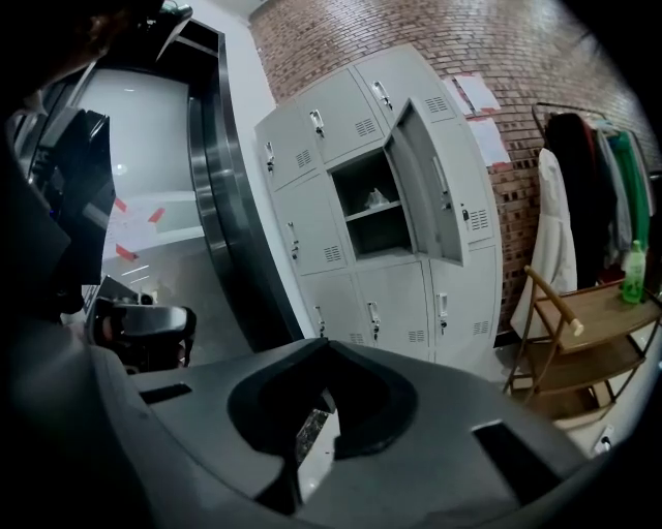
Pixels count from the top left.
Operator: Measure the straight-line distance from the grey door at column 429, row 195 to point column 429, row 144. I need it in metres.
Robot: 0.139 m
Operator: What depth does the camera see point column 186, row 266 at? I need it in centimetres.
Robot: 56.4 cm
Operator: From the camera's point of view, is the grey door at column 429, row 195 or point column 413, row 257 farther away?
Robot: point column 413, row 257
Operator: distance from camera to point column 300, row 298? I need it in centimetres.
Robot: 85.8 cm
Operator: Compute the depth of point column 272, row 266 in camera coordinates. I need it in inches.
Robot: 28.1 in
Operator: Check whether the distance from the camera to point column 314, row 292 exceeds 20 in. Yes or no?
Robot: yes
